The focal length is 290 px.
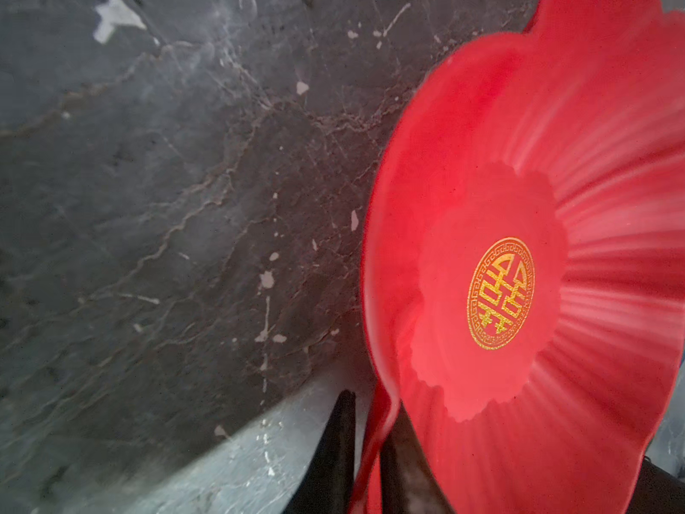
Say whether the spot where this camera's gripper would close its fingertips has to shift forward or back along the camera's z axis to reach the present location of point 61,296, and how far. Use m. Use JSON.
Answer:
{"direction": "back", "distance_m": 0.018}

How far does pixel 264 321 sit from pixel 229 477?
5.1 cm

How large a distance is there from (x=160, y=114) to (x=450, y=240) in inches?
4.50

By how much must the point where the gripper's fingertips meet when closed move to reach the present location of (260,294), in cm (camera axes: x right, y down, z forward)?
(-3.5, -3.5, 0.3)

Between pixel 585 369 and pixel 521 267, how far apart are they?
87mm

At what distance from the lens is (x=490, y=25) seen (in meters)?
0.123

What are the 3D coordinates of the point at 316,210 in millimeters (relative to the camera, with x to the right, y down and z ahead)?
(-9, -15, 102)

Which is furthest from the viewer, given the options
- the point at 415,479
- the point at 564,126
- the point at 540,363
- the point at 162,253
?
the point at 540,363

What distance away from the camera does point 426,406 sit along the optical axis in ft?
0.448

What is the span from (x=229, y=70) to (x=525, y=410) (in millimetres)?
222

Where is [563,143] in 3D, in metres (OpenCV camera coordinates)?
(0.118, -0.057, 0.141)

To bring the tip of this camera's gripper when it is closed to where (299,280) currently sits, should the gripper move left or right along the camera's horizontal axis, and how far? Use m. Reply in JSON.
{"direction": "left", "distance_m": 0.023}

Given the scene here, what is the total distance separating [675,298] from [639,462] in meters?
0.094

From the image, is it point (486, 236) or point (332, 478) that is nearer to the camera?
point (332, 478)

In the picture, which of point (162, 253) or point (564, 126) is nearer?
point (162, 253)

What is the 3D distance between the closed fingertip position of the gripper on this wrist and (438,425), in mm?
68

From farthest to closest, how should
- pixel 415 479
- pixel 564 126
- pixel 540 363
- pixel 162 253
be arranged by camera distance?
pixel 540 363 → pixel 564 126 → pixel 162 253 → pixel 415 479

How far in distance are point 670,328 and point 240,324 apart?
250 mm

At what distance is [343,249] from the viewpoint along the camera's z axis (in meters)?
0.109

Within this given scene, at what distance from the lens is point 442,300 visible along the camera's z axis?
134mm

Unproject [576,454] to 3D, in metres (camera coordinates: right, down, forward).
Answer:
(0.140, 0.110, 0.164)

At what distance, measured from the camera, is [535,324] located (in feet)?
0.571

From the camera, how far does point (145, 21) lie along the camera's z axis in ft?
0.244

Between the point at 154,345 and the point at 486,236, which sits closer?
the point at 154,345

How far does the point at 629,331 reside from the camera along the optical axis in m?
0.173

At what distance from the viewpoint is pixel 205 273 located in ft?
0.296

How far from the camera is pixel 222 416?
0.100m
